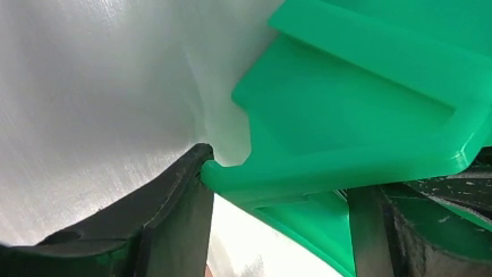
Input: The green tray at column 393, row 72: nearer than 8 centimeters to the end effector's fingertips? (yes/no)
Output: Yes.
